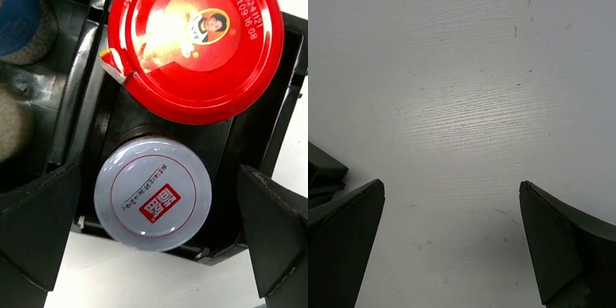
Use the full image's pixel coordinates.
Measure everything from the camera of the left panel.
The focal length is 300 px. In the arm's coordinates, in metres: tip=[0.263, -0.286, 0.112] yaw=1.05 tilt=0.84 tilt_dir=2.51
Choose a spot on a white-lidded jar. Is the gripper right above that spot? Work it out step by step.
White-lidded jar: at (153, 192)
Going straight down, the gripper lands at: (157, 171)
Gap right in the picture ≈ -0.002 m
Gap up in the picture ≈ -0.008 m
Picture right, in the arm's axes = (cos(yaw), sin(yaw)) = (cos(1.05), sin(1.05)) = (0.498, 0.867)
Picture up, in the arm's axes = (-sin(yaw), cos(yaw)) = (-0.867, 0.498)
Move = gap right × picture right + gap up × picture up = -0.002 × (0.498, 0.867) + (-0.008) × (-0.867, 0.498) = (0.006, -0.006) m
New position = tip + move = (0.263, -0.286) + (0.006, -0.006) = (0.269, -0.292) m
Length of the move = √(0.006² + (-0.006)²) = 0.008 m
Lined up (within 0.02 m)? 0.008 < 0.02, so yes
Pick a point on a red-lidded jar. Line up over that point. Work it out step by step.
Red-lidded jar: at (196, 30)
Going straight down, the gripper lands at: (157, 171)
Gap right in the picture ≈ 0.012 m
Gap up in the picture ≈ 0.056 m
Picture right, in the arm's axes = (cos(yaw), sin(yaw)) = (cos(1.05), sin(1.05)) = (0.498, 0.867)
Picture up, in the arm's axes = (-sin(yaw), cos(yaw)) = (-0.867, 0.498)
Move = gap right × picture right + gap up × picture up = 0.012 × (0.498, 0.867) + 0.056 × (-0.867, 0.498) = (-0.043, 0.038) m
New position = tip + move = (0.263, -0.286) + (-0.043, 0.038) = (0.220, -0.248) m
Length of the move = √((-0.043)² + 0.038²) = 0.057 m
Lined up to begin with (within 0.02 m)? 0.057 ≥ 0.02, so no
